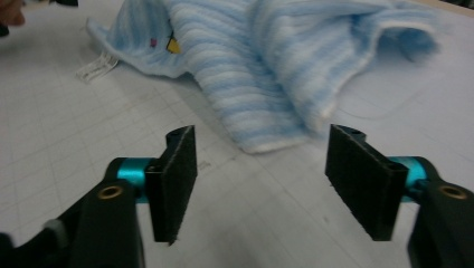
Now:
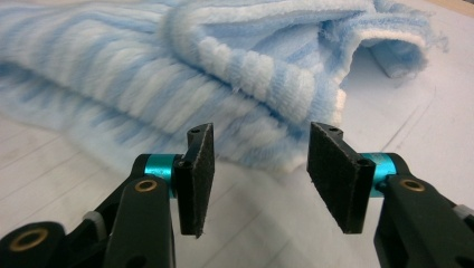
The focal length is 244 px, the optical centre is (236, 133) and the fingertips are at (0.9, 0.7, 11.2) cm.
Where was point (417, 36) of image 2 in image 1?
[427, 25]
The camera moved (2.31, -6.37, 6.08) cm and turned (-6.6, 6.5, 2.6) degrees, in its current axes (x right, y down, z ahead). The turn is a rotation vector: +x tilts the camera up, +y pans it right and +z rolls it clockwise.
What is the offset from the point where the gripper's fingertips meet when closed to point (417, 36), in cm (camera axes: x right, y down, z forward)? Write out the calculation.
In image 1: (427, 25)
Lens distortion: small
Without the rotation = (427, 25) rotated by (6.6, -6.5, -2.6) degrees = (390, -8)
Parallax in y = -8 - 36 = -44 px
Pixels from centre = -8 - 133 = -141 px
Depth = (focal length * move down - pixels from centre * move ahead) / parallax = (244 * (-6.37) - (-141) * 6.08) / (-44) = (-1554.28 - (-857.28)) / (-44) = -697 / (-44) = 15.8 cm
Right of the camera: about 11.9 cm
Down from the camera: about -6.4 cm
From the fingertips = (right, down, depth) - fingertips = (11.9, -6.4, 15.8) - (0.9, 0.7, 11.2) = (11.0, -7.1, 4.6) cm
Between the fingers? no
